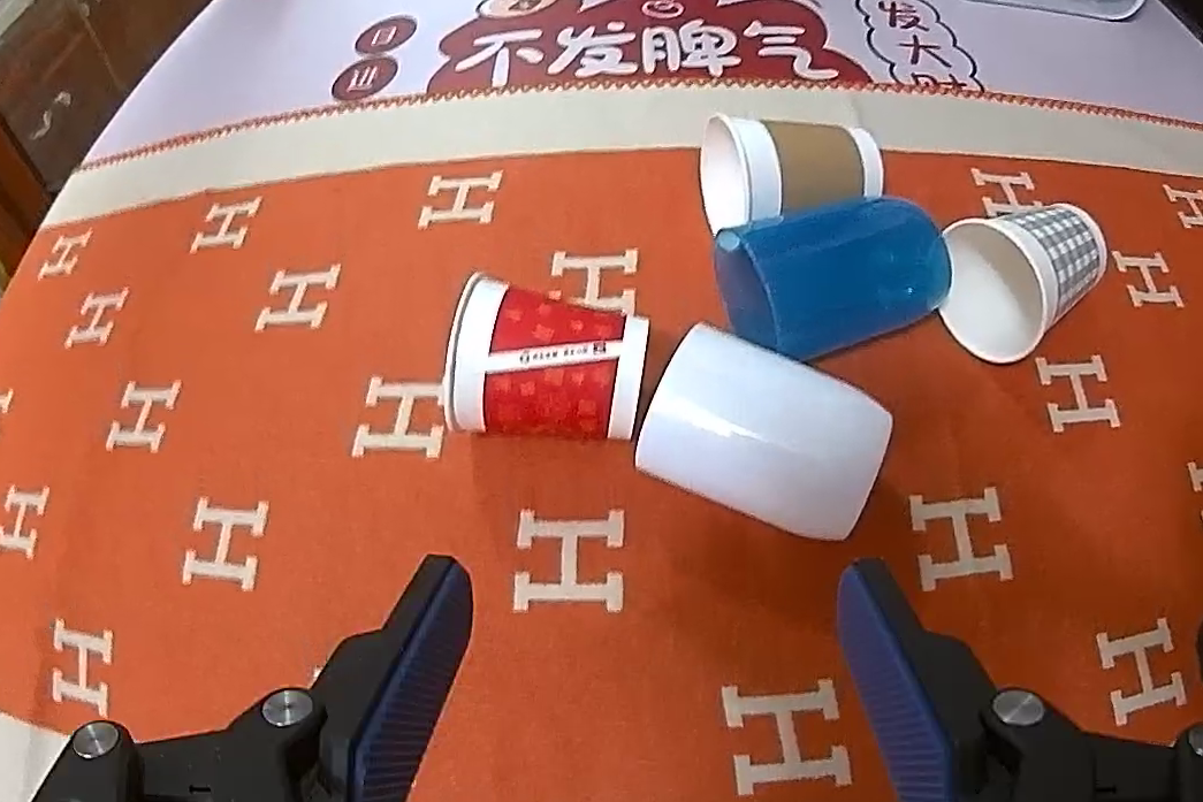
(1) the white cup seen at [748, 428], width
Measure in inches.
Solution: It measures about 2.5 in.
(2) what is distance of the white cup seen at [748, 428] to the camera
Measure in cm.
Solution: Approximately 26.8 cm.
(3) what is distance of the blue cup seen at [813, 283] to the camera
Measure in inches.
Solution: Close to 12.1 in.
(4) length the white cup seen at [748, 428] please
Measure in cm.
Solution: Maybe 9.3 cm.
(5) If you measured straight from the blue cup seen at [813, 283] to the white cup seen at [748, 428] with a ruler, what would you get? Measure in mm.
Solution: ~80 mm
